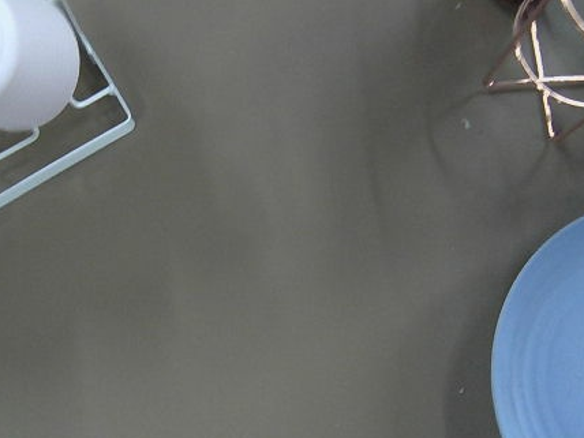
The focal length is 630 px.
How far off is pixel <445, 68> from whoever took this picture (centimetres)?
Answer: 46.5 centimeters
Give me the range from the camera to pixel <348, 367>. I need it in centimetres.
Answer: 40.6 centimeters
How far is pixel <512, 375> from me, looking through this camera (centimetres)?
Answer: 38.2 centimeters
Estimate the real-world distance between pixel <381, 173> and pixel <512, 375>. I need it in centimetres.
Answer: 15.7 centimeters
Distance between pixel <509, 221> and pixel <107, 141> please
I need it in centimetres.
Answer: 28.0 centimeters
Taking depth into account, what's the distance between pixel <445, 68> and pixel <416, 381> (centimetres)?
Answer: 22.1 centimeters
